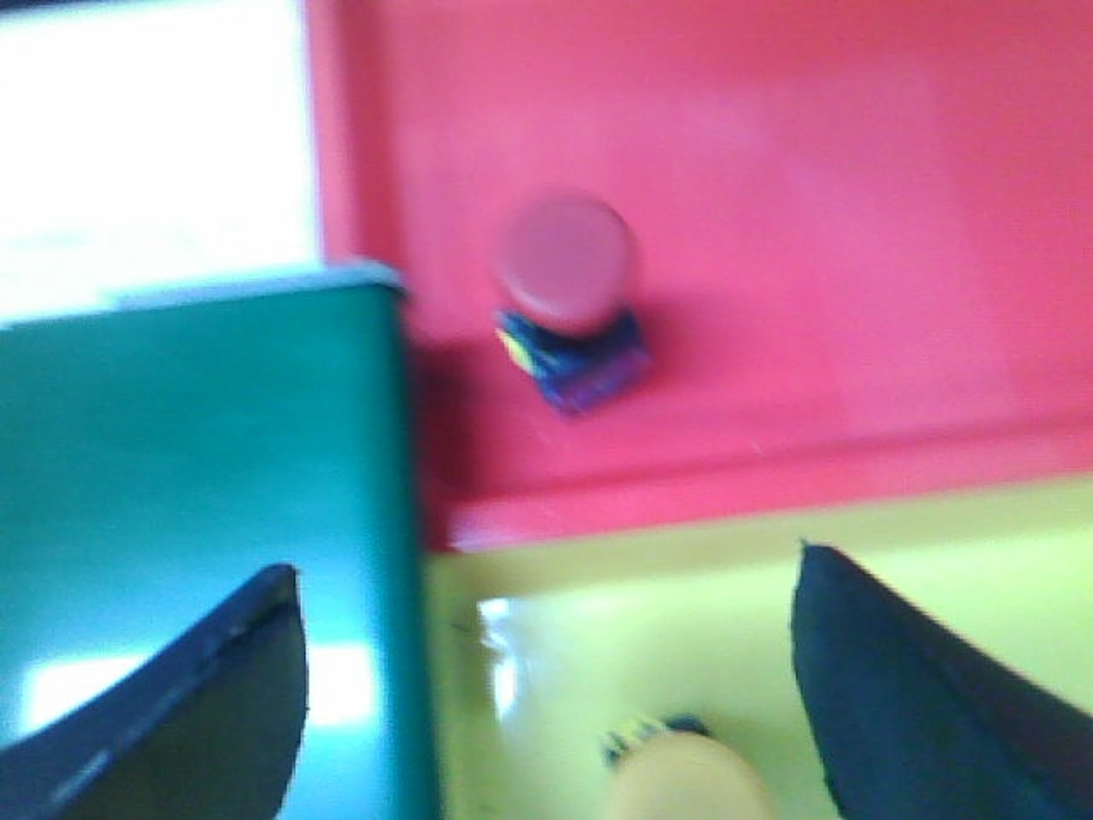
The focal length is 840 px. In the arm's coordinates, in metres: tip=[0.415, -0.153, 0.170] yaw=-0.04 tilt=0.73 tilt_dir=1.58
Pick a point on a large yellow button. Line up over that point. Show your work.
Large yellow button: pixel (680, 776)
Spot straight below the gripper: (583, 675)
Gap right in the image ≈ 0.022 m
Gap up in the image ≈ -0.024 m
Image right, in the arm's axes = (cos(yaw), sin(yaw)) = (cos(-0.04), sin(-0.04)) = (0.999, -0.040)
Image up, in the arm's axes = (-sin(yaw), cos(yaw)) = (0.040, 0.999)
Move = gap right × image right + gap up × image up = 0.022 × (0.999, -0.040) + (-0.024) × (0.040, 0.999) = (0.021, -0.025) m
Goal = tip + move = (0.415, -0.153) + (0.021, -0.025) = (0.436, -0.178) m
Distance to move = √(0.021² + (-0.025)²) = 0.033 m
Lined up to begin with (within 0.02 m)? 0.033 ≥ 0.02, so no
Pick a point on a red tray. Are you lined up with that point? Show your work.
Red tray: pixel (851, 183)
Spot straight below the gripper: (583, 675)
Gap right in the image ≈ 0.102 m
Gap up in the image ≈ 0.164 m
Image right, in the arm's axes = (cos(yaw), sin(yaw)) = (cos(-0.04), sin(-0.04)) = (0.999, -0.040)
Image up, in the arm's axes = (-sin(yaw), cos(yaw)) = (0.040, 0.999)
Move = gap right × image right + gap up × image up = 0.102 × (0.999, -0.040) + 0.164 × (0.040, 0.999) = (0.108, 0.160) m
Goal = tip + move = (0.415, -0.153) + (0.108, 0.160) = (0.523, 0.007) m
Distance to move = √(0.108² + 0.160²) = 0.193 m
Lined up (within 0.02 m)? 0.193 ≥ 0.02, so no
